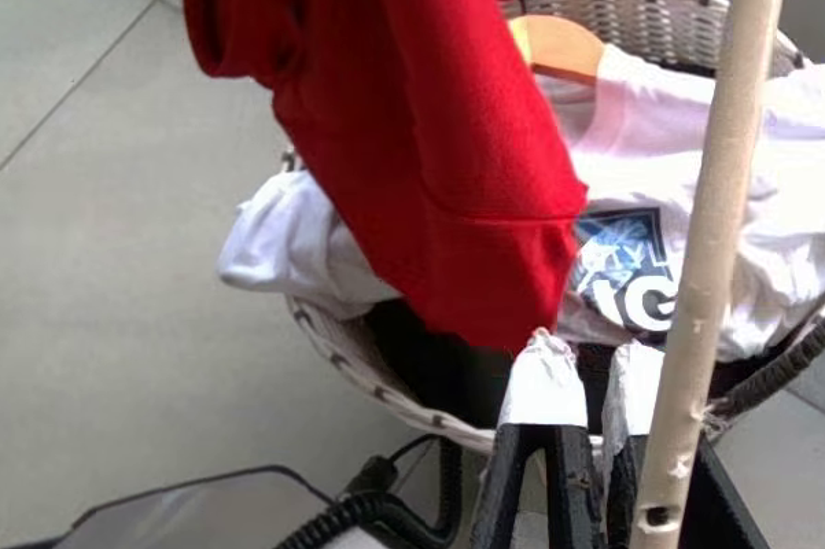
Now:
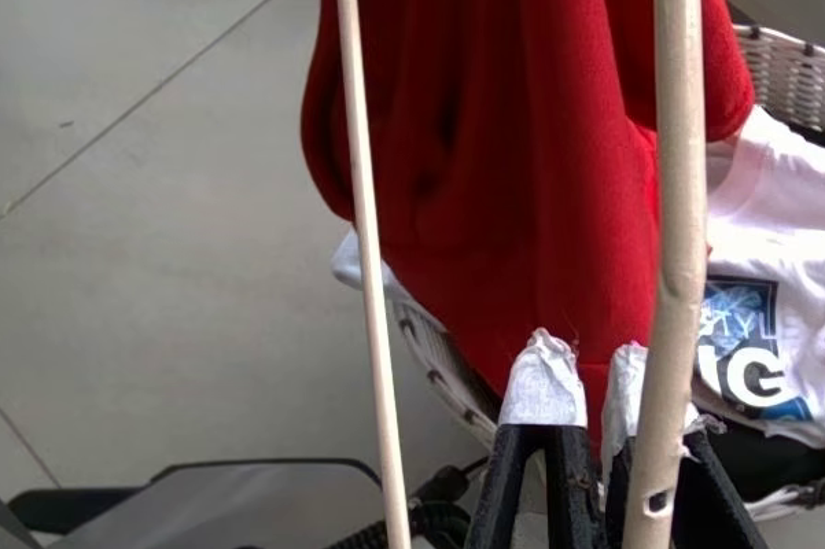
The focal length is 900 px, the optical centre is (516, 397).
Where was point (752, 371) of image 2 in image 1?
[650, 298]
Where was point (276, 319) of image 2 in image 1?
[182, 353]
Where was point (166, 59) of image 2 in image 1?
[25, 114]
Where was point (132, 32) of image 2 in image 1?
out of view
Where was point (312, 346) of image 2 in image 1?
[223, 374]
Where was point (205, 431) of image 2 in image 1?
[128, 479]
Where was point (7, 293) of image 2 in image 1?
out of view
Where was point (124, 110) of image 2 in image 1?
out of view
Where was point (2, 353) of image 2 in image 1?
out of view
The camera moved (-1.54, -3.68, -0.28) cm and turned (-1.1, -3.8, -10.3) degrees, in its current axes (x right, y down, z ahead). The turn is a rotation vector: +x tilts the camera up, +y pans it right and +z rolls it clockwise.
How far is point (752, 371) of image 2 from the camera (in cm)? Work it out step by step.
Same point in image 1: (650, 298)
Lens distortion: small
Without the rotation = (650, 298) rotated by (1.1, 3.8, 10.3) degrees = (729, 311)
Disparity in y = 311 - 371 = -60 px
Pixels from centre = 311 - 397 = -86 px
Depth = (focal length × move down - pixels from centre × move ahead) / disparity = (900 × (-3.68) - (-86) × (-0.28)) / (-60) = (-3312 - 24.08) / (-60) = -3336.08 / (-60) = 55.6 cm
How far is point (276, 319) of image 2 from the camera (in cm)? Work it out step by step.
Same point in image 1: (182, 353)
Lens distortion: small
Without the rotation = (182, 353) rotated by (1.1, 3.8, 10.3) degrees = (262, 284)
Disparity in y = 284 - 319 = -35 px
Pixels from centre = 284 - 397 = -113 px
Depth = (focal length × move down - pixels from centre × move ahead) / disparity = (900 × (-3.68) - (-113) × (-0.28)) / (-35) = (-3312 - 31.64) / (-35) = -3343.64 / (-35) = 95.5 cm
